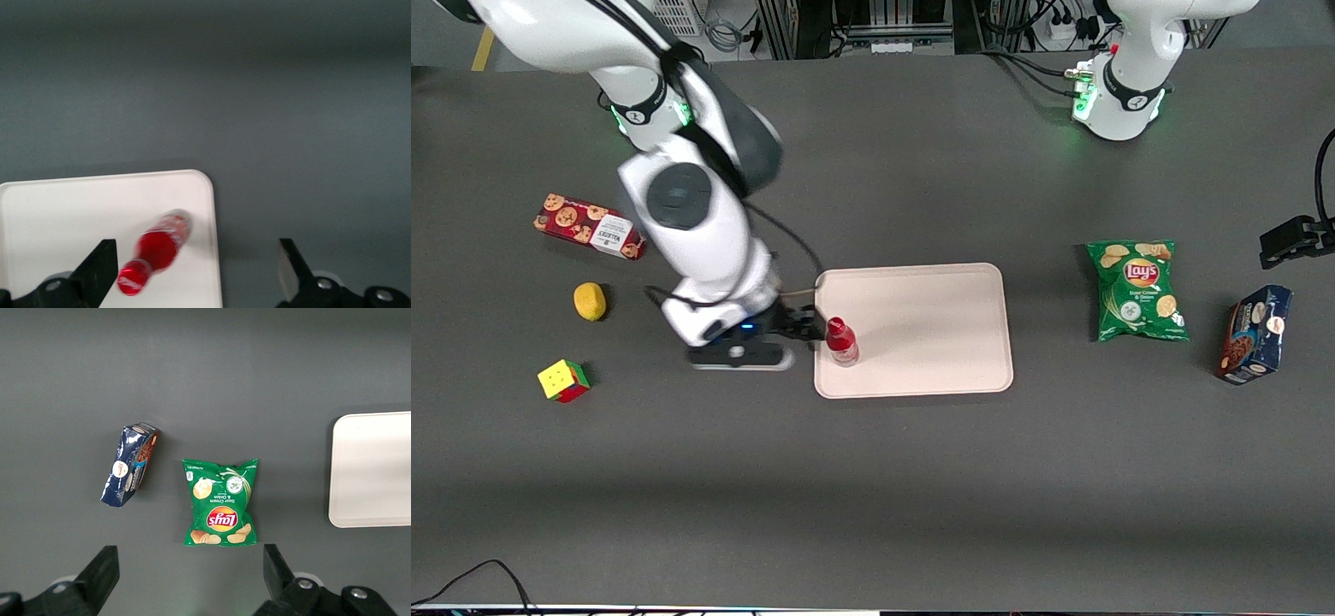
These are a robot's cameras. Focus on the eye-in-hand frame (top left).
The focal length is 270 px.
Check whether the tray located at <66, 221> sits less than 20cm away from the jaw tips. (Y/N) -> N
